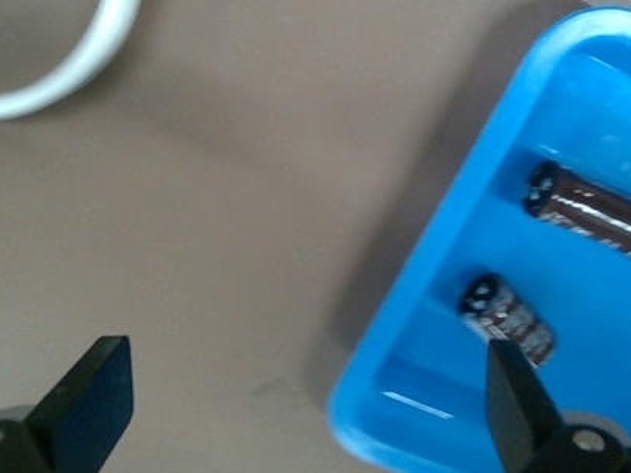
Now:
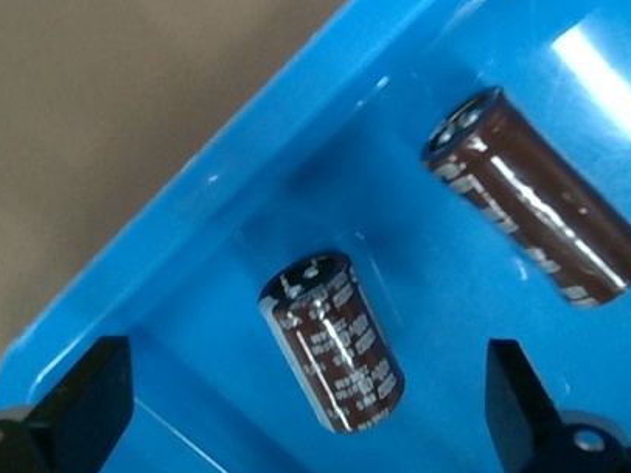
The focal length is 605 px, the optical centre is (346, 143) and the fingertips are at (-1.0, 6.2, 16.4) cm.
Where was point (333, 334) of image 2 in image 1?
[512, 320]
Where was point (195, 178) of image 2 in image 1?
[415, 267]
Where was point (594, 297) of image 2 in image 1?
out of view
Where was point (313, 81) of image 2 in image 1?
[461, 200]
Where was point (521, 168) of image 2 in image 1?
[584, 202]
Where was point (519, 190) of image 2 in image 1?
[587, 212]
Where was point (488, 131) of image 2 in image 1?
[560, 190]
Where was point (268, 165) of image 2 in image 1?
[450, 248]
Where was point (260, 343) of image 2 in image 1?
[462, 338]
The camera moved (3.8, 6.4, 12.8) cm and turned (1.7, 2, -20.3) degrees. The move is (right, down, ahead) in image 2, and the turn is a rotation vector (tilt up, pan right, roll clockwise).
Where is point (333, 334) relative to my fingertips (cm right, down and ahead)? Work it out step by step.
Match in image 1: (512, 320)
Lens distortion: small
With the camera's turn undone = (512, 320) rotated by (-1.7, -2, 20.3) degrees = (417, 381)
Parallax in x = 417 − 333 = 84 px
Pixels from centre = 417 − 346 = 71 px
Depth = (focal length × move right − pixels from centre × move ahead) / parallax = (605 × 3.8 − 71 × 12.8) / 84 = (2299 − 908.8) / 84 = 1390.2 / 84 = 16.6 cm
Right of the camera = (x − centre x) × depth / focal length = (333 − 346) × 16.6 / 605 = -0.4 cm
Down from the camera = (y − centre y) × depth / focal length = (334 − 143) × 16.6 / 605 = 5.2 cm
From the fingertips = (right, down, depth) − fingertips = (-0.4, 5.2, 16.6) − (-1.0, 6.2, 16.4) = (0.6, -1.0, 0.2) cm
Between the fingers? yes
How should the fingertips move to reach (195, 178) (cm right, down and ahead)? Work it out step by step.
Match in image 1: (415, 267)
Lens distortion: small
With the camera's turn undone = (415, 267) rotated by (-1.7, -2, 20.3) degrees = (344, 298)
Parallax in x = 344 − 195 = 149 px
Pixels from centre = 344 − 346 = -2 px
Depth = (focal length × move right − pixels from centre × move ahead) / parallax = (605 × 3.8 − (-2) × 12.8) / 149 = (2299 − (-25.6)) / 149 = 2324.6 / 149 = 15.6 cm
Right of the camera = (x − centre x) × depth / focal length = (195 − 346) × 15.6 / 605 = -3.9 cm
Down from the camera = (y − centre y) × depth / focal length = (178 − 143) × 15.6 / 605 = 0.9 cm
From the fingertips = (right, down, depth) − fingertips = (-3.9, 0.9, 15.6) − (-1.0, 6.2, 16.4) = (-2.9, -5.3, -0.8) cm
Between the fingers? no
